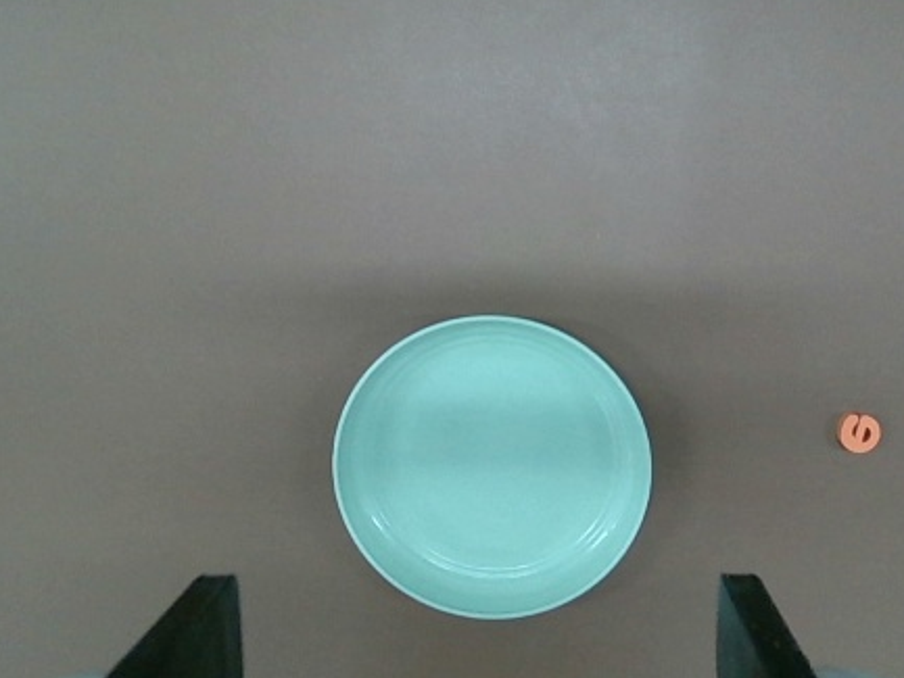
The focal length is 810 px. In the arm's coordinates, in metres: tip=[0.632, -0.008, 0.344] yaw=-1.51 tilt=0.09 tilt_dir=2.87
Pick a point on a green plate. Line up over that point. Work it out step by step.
Green plate: pixel (493, 466)
Spot straight below the gripper: (532, 290)
Gap right in the picture ≈ -0.027 m
Gap up in the picture ≈ -0.113 m
Picture right, in the arm's axes = (cos(yaw), sin(yaw)) = (cos(-1.51), sin(-1.51)) = (0.061, -0.998)
Picture up, in the arm's axes = (-sin(yaw), cos(yaw)) = (0.998, 0.061)
Move = gap right × picture right + gap up × picture up = -0.027 × (0.061, -0.998) + (-0.113) × (0.998, 0.061) = (-0.114, 0.020) m
New position = tip + move = (0.632, -0.008) + (-0.114, 0.020) = (0.518, 0.012) m
Length of the move = √((-0.114)² + 0.020²) = 0.116 m
Lined up before the move (within 0.02 m)? 0.116 ≥ 0.02, so no
